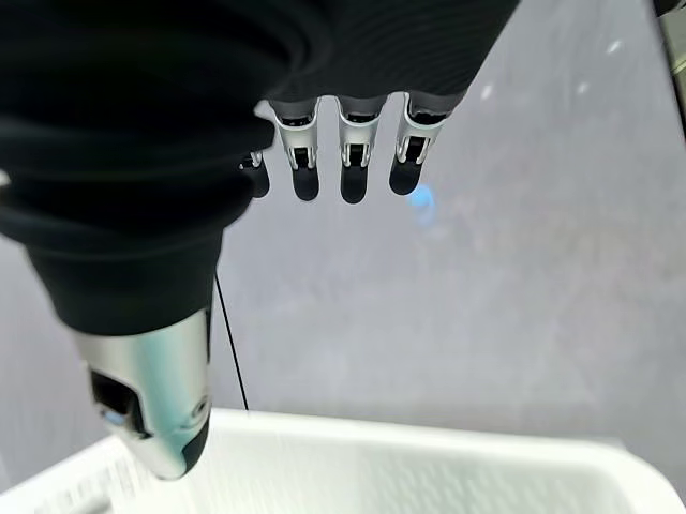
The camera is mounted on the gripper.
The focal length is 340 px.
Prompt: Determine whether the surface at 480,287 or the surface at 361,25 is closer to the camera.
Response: The surface at 361,25

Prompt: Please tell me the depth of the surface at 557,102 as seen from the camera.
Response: 397 millimeters

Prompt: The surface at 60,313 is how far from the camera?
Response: 68 millimeters

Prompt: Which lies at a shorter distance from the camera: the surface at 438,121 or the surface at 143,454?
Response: The surface at 143,454

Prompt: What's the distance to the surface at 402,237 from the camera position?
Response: 472 millimeters

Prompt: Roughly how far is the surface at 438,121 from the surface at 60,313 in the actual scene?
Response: 152 millimeters

